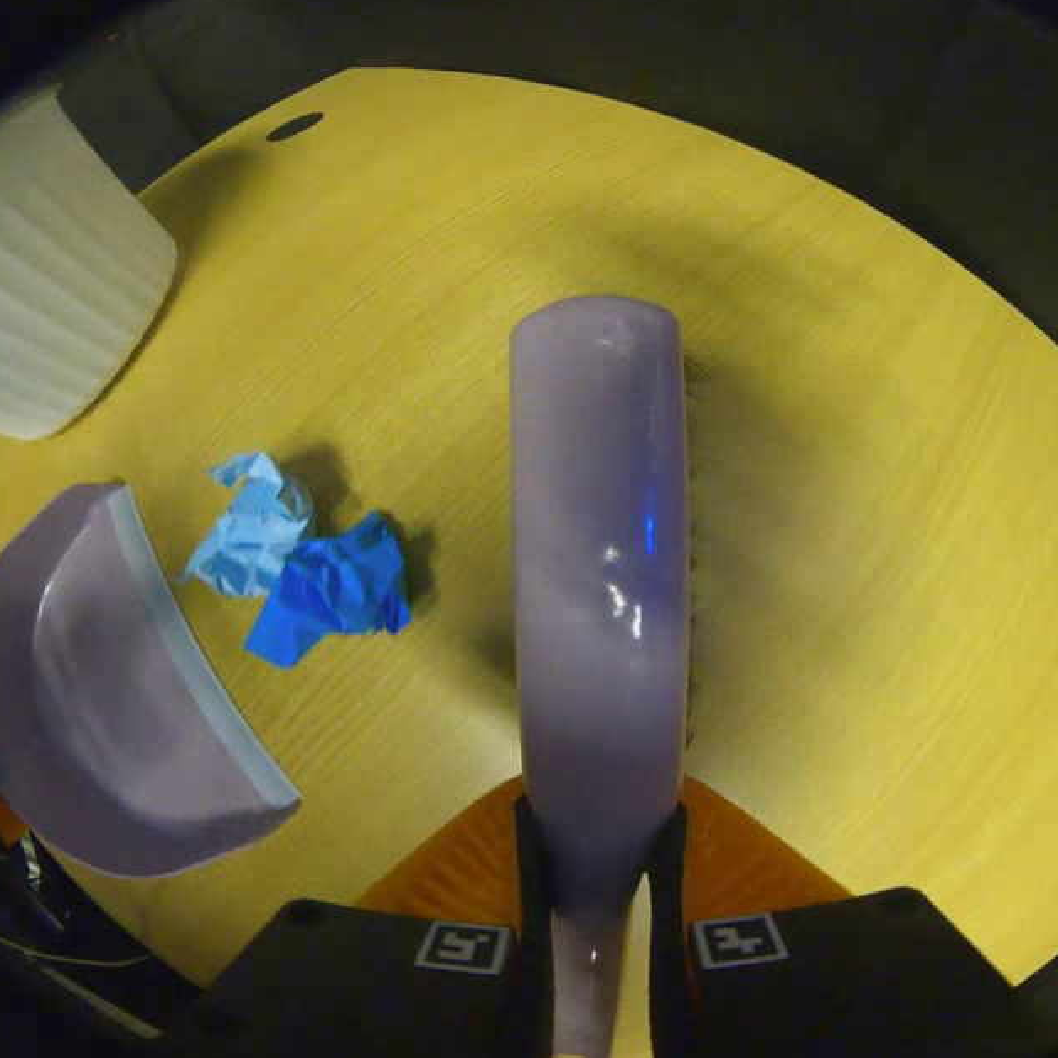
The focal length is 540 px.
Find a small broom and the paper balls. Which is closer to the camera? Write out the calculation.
Small broom: at (602, 575), depth ≈ 9.8 cm
Paper balls: at (299, 566), depth ≈ 17.3 cm
Depths: 9.8 < 17.3
Closer to the camera: small broom
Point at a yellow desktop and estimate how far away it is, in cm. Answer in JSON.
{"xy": [930, 524], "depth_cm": 19.6}
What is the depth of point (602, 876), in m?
0.107
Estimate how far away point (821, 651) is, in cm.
19.1
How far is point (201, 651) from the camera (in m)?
0.203
